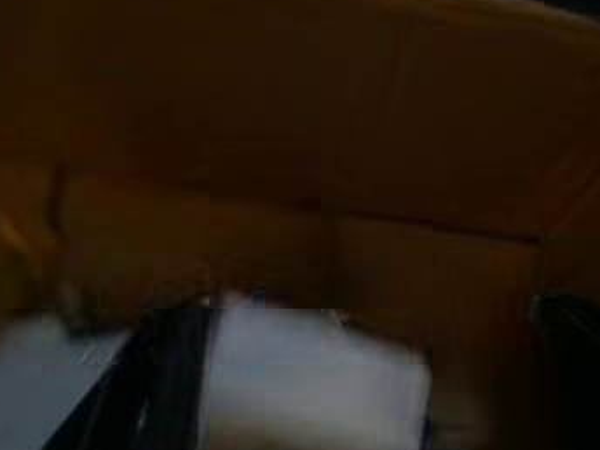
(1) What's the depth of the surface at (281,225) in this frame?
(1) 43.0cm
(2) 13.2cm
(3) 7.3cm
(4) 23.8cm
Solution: (1)
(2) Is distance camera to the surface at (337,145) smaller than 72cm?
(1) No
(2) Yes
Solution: (2)
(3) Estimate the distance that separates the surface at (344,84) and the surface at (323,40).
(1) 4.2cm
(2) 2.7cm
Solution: (2)
